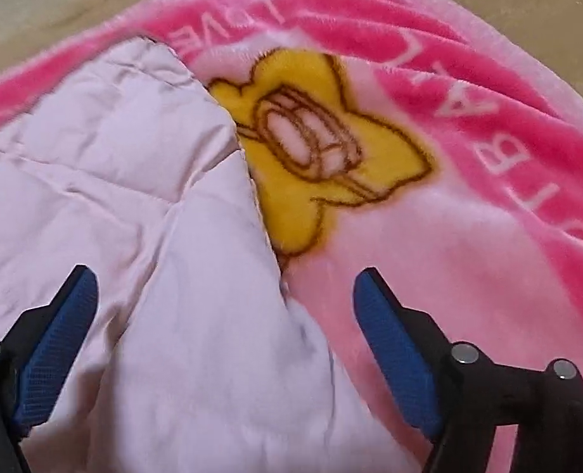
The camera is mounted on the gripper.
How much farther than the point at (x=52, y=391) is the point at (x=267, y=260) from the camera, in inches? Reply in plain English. 2.1 in, approximately.
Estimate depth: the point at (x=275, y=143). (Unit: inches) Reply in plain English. About 9.9 in.
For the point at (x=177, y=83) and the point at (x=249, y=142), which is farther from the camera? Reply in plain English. That would be the point at (x=249, y=142).
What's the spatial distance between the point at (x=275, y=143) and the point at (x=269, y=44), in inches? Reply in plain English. Just about 4.1 in.
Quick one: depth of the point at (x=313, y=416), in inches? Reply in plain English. 4.0 in from the camera.
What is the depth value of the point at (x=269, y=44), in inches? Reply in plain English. Depth: 11.4 in.
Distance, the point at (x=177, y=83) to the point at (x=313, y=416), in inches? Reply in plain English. Just about 6.7 in.
